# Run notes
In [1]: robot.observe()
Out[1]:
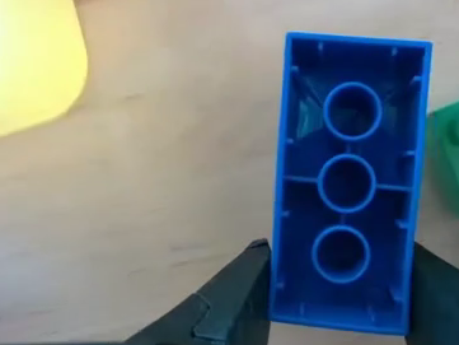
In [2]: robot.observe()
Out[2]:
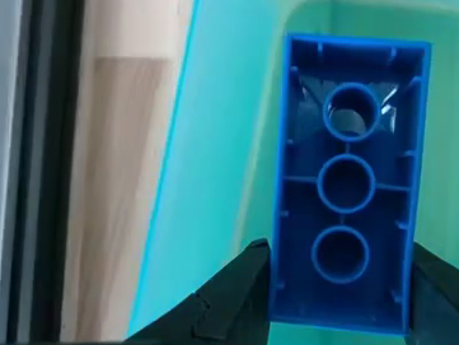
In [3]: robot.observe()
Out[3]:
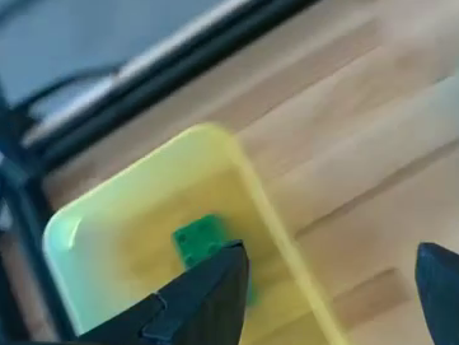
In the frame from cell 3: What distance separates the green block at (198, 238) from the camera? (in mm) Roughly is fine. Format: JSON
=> {"value_mm": 269}
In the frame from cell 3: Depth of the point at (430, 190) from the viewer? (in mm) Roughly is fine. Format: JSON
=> {"value_mm": 244}
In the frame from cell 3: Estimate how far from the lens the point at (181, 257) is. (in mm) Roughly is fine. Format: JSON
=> {"value_mm": 271}
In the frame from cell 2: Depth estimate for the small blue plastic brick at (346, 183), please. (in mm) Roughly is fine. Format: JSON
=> {"value_mm": 91}
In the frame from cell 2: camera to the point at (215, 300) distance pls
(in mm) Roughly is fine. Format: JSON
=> {"value_mm": 72}
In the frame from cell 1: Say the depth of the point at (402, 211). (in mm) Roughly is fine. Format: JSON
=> {"value_mm": 86}
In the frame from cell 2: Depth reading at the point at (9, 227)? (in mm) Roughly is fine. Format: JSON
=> {"value_mm": 213}
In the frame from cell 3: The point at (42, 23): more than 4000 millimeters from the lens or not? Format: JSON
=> {"value": false}
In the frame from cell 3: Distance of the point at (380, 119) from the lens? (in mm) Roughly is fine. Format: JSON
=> {"value_mm": 262}
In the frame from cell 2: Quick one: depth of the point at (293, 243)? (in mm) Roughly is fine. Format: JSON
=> {"value_mm": 95}
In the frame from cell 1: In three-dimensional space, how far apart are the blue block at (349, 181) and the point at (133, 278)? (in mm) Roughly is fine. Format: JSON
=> {"value_mm": 87}
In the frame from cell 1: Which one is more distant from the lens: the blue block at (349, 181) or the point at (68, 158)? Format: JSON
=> {"value": "point at (68, 158)"}
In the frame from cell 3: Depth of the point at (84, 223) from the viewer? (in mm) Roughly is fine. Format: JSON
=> {"value_mm": 277}
